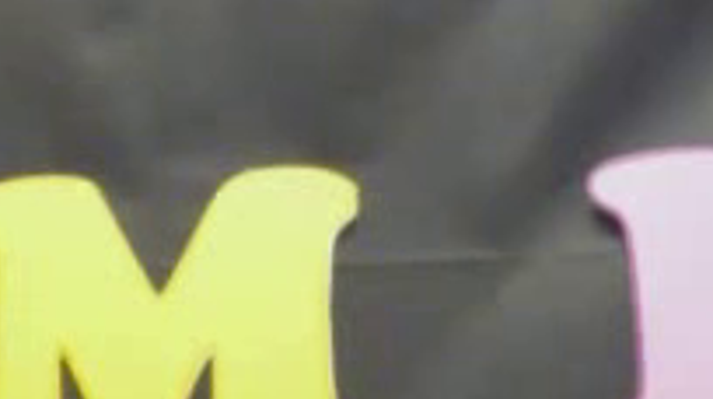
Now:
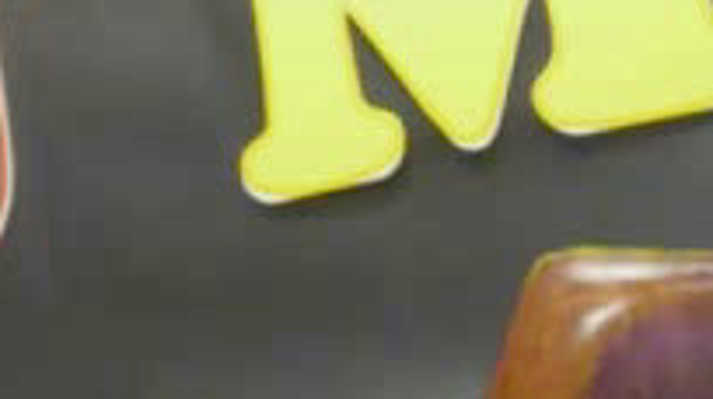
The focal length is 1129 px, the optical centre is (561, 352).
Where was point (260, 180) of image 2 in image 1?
out of view
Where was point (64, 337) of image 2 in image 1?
out of view
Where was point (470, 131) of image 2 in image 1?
out of view
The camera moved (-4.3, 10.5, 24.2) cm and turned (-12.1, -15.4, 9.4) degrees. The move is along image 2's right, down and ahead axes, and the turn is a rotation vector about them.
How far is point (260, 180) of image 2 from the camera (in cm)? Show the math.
In image 1: out of view, so can't triangulate
Estimated depth ≈ 72.6 cm
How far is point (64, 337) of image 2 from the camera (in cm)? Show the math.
In image 1: out of view, so can't triangulate
Estimated depth ≈ 73.6 cm
